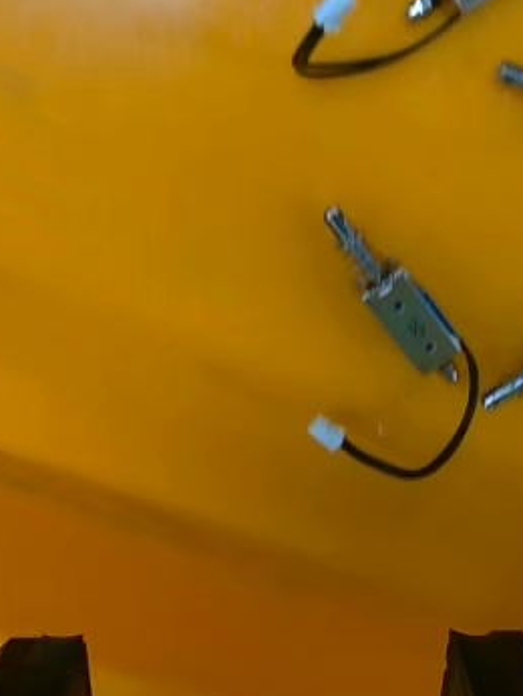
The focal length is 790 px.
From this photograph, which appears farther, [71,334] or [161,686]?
[71,334]

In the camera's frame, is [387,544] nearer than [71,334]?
No

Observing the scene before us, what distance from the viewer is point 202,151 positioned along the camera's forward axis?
20.9 centimetres

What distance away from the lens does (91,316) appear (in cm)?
22.5

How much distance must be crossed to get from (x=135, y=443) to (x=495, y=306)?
11.3 cm

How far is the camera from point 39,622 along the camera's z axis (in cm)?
19.2

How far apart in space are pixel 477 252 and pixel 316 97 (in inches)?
2.48

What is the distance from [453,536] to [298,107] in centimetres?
14.2

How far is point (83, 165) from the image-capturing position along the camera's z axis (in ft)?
0.687

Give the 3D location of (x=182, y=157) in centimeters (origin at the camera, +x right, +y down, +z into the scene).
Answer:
(-2.1, -5.1, 21.0)

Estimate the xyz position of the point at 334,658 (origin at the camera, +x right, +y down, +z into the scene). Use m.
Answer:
(0.020, 0.086, 0.225)

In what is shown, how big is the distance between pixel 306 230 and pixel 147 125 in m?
0.051

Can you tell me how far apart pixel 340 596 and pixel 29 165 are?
0.519 feet

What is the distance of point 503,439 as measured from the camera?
0.243m

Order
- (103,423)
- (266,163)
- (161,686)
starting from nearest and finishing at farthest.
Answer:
(161,686)
(266,163)
(103,423)

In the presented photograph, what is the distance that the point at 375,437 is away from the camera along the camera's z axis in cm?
24.2

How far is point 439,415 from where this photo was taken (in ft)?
0.786

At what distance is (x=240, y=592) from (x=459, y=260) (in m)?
0.114

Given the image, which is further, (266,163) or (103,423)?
(103,423)

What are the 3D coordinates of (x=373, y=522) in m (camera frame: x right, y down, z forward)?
(0.035, 0.054, 0.252)

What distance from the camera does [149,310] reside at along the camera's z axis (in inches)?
8.84

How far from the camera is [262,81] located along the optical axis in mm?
203

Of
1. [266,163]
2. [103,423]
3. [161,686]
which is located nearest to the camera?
[161,686]
